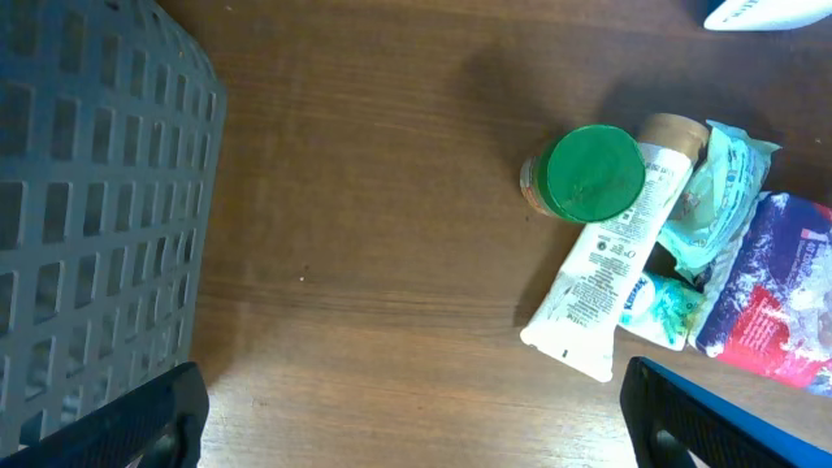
the packet at column 723, row 187 or the green-lidded jar closer to end-of-arm tool: the green-lidded jar
offset from gripper axis to the grey basket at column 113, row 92: 0.15 meters left, then 0.04 meters up
depth at the grey basket: 0.20 meters
